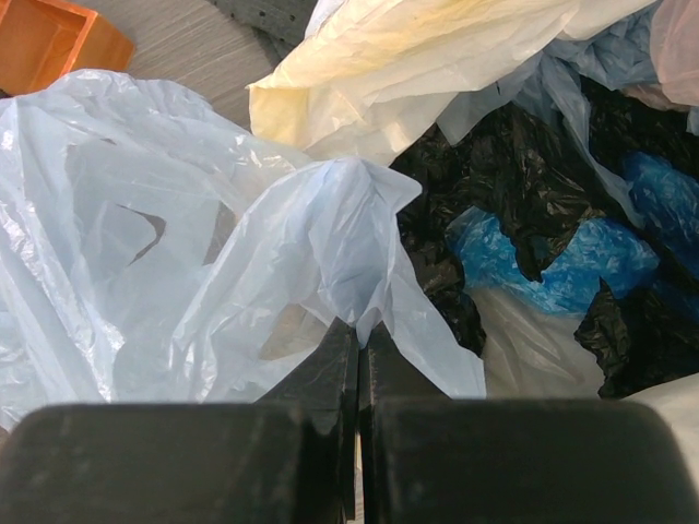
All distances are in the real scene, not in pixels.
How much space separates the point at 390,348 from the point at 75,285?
0.121 meters

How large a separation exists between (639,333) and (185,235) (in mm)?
209

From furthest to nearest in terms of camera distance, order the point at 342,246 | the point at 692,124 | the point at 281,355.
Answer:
the point at 692,124, the point at 281,355, the point at 342,246

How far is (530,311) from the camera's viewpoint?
310 mm

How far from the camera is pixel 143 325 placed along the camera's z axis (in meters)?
0.165

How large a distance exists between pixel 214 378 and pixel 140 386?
0.089 ft

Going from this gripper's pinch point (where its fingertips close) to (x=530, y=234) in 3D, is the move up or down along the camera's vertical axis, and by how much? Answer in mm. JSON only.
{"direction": "up", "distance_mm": 33}

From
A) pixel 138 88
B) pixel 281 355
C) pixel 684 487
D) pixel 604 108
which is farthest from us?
pixel 604 108

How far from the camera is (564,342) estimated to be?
30.0cm

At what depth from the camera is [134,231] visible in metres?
0.175

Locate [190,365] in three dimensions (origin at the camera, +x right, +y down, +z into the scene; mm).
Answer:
(-52, 34, 157)

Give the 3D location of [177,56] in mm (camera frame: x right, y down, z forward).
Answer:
(-151, -181, 422)

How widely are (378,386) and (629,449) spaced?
57 millimetres

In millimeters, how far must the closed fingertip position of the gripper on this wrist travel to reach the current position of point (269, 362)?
32

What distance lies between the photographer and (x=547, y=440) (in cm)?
3.2

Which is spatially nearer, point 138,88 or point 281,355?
point 281,355

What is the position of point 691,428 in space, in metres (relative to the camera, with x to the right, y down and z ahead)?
(0.119, 0.058, 0.157)

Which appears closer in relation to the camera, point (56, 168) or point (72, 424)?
point (72, 424)

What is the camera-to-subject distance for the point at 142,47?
0.432 m

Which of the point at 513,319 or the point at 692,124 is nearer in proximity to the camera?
the point at 692,124

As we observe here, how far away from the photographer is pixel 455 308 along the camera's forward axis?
274 mm

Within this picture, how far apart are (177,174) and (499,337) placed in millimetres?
227

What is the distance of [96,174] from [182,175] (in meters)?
0.030

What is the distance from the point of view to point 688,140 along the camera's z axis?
243mm

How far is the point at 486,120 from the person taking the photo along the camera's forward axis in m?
0.233

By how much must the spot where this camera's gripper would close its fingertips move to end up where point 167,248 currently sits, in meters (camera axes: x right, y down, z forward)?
(-0.070, -0.025, 0.027)

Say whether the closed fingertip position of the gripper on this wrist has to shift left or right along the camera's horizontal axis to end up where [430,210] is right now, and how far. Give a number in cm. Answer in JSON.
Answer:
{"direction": "right", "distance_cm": 4.4}
